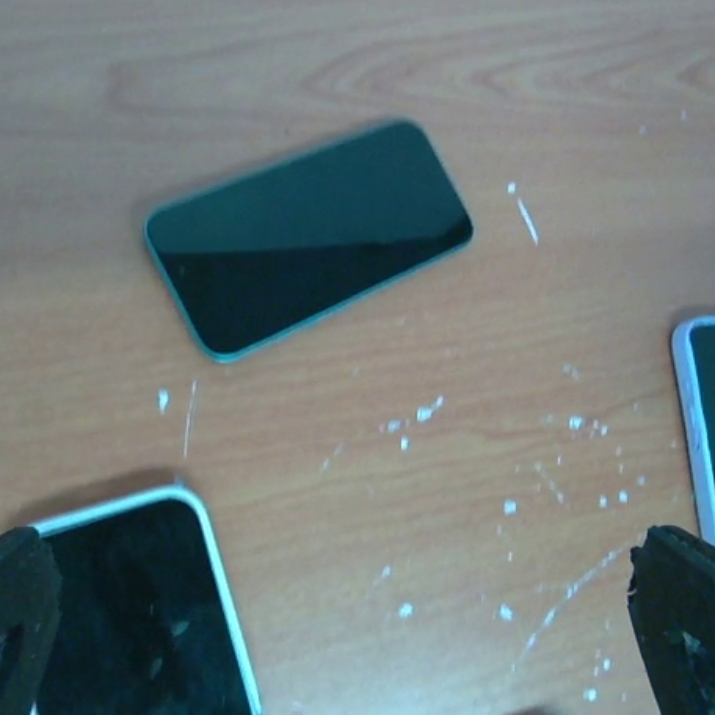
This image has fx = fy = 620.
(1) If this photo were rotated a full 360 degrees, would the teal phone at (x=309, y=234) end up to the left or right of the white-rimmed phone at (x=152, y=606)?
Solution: Right.
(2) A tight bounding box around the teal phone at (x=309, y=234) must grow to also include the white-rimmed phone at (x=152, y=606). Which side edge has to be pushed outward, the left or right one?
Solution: Left.
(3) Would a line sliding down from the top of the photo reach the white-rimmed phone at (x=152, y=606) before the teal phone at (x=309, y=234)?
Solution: No.
